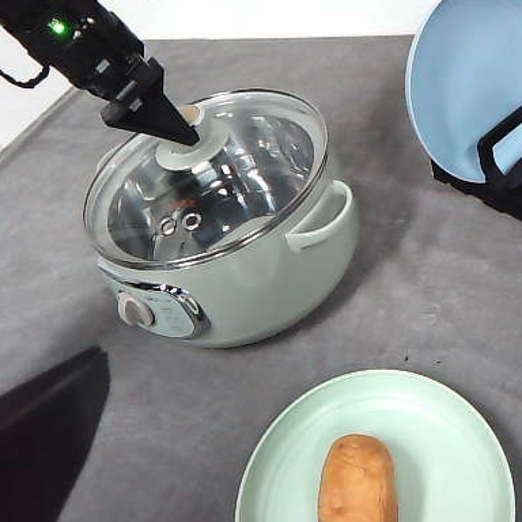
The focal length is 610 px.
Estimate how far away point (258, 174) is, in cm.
64.4
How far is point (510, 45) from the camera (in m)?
0.637
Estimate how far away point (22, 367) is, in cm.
64.5
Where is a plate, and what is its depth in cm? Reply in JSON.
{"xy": [487, 49], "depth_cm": 62.9}
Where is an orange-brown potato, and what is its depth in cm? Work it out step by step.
Position in the image: (356, 487)
Endpoints: (320, 489), (394, 489)
Apparent size = 394 - 320 = 74 px
True size ≈ 5.1 cm
Depth = focal length × true size / apparent size = 610 × 5.1 / 74 = 42.0 cm
